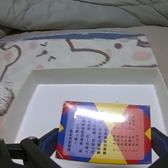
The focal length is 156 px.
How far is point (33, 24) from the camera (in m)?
0.637
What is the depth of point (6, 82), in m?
0.402
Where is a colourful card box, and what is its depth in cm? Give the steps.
Location: (105, 132)
Endpoints: (58, 130), (151, 136)
Span in pixels = √((151 - 58)² + (136 - 130)²) = 93 px
Physical span ≈ 7.7 cm
Distance = focal length · physical span / span in pixels = 156 · 7.7 / 93 = 12.9 cm
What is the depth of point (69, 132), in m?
0.123
